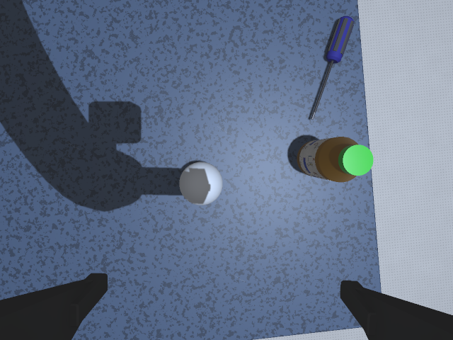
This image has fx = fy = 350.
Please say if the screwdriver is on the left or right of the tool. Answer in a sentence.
That's right.

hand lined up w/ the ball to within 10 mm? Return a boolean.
False

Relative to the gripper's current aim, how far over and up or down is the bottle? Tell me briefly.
112 mm to the right and 39 mm up.

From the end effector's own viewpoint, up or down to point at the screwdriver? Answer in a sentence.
Go up.

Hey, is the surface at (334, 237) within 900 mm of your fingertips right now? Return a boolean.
True

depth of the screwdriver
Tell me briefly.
Approximately 457 mm.

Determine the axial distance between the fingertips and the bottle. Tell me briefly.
About 229 mm along the axis.

